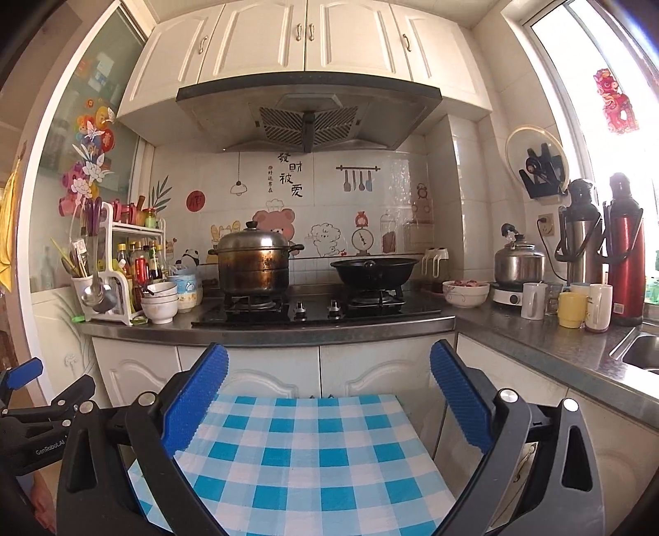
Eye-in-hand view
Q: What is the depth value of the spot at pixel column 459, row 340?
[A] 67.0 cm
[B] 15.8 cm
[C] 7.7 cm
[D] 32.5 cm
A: [A] 67.0 cm
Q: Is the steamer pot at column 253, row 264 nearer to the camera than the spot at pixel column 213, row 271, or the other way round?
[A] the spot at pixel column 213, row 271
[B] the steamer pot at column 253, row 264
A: [B] the steamer pot at column 253, row 264
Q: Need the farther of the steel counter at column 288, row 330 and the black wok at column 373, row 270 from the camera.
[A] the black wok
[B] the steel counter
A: [A] the black wok
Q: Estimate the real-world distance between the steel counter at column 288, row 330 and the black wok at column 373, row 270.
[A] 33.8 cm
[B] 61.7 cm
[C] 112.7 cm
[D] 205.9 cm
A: [A] 33.8 cm
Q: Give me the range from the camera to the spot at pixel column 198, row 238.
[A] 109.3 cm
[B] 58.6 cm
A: [A] 109.3 cm
